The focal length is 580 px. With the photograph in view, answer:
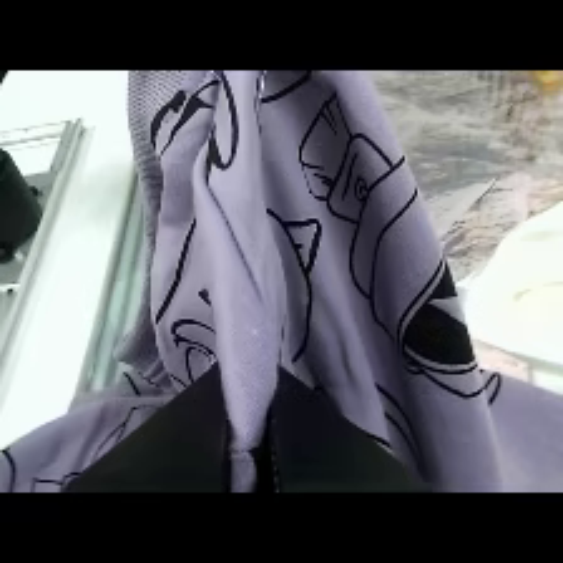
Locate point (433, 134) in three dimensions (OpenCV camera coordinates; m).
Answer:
(0.197, -0.185, 0.601)

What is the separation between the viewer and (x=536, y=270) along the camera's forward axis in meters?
0.454

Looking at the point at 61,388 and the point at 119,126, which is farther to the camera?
the point at 119,126

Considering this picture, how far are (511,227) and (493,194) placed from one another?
0.045 metres

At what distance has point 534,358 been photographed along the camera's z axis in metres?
0.409

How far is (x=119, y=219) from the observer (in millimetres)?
628

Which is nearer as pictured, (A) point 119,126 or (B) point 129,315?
(B) point 129,315

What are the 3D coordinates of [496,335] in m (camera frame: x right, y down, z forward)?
(0.187, 0.018, 0.428)

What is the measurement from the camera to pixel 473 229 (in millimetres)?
507

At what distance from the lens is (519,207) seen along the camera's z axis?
512mm

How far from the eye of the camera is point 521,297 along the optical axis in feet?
1.454

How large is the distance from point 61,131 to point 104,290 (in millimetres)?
334

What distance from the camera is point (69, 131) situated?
76.4cm

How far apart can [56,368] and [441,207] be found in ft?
1.237

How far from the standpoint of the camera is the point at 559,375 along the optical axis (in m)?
0.396

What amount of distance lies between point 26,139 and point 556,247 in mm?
663

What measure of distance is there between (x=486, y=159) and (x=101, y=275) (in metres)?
0.393

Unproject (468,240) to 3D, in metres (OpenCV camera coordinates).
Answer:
(0.195, -0.062, 0.501)

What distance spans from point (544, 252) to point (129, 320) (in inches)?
13.96

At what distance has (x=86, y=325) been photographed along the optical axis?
53.4 cm
